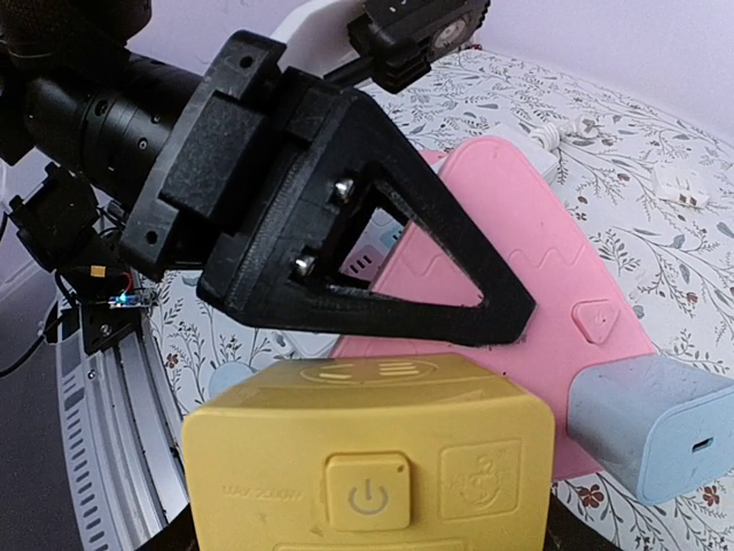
sensor-to-power button at pixel column 367, row 496 distance: 50 mm
sensor-to-light blue adapter at pixel column 651, row 427 distance: 67 mm
the pink strip at pixel column 539, row 270 depth (from camera): 110 mm
the spot at column 630, row 387 distance from lens: 85 mm
how much farther the spot at column 204, row 356 is than the spot at column 694, row 348: 79 mm
proximity winner the spot at column 559, row 110 vs the spot at column 556, row 214: the spot at column 556, row 214
Distance (the power button at pixel column 367, row 496, the light blue adapter at pixel column 651, row 427): 65 mm
the spot at column 669, row 72 distance from lens: 419 mm
